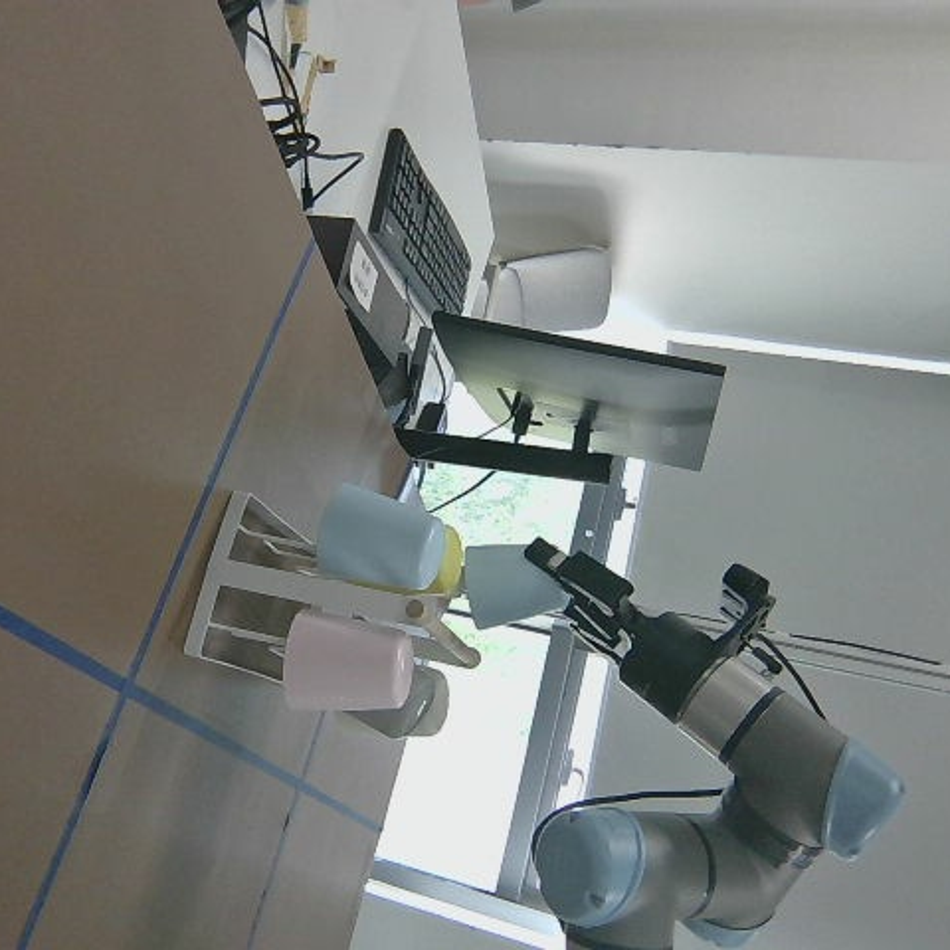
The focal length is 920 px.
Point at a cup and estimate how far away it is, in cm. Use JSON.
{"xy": [345, 664], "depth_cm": 65.9}
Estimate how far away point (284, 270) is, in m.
0.740
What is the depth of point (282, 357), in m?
0.766
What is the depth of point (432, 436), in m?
1.266
